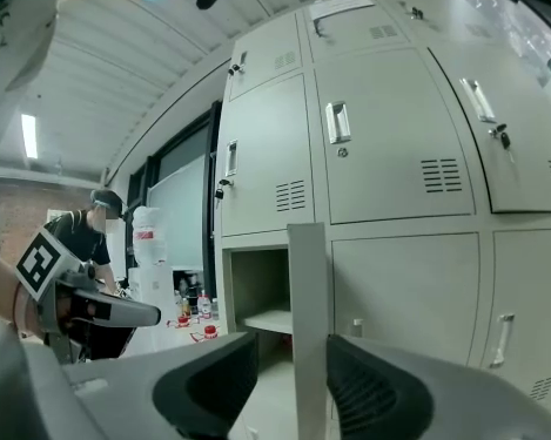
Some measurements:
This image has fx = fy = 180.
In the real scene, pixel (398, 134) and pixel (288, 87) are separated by 31.7 cm, point to point.
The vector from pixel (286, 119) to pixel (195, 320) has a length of 131.3 cm.
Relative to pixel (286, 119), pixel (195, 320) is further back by 67.1 cm.
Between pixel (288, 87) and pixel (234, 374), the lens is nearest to pixel (234, 374).
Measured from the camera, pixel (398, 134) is 28.1 cm away.
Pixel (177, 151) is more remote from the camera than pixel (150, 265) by 115.9 cm.
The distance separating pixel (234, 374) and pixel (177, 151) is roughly 294.0 cm.
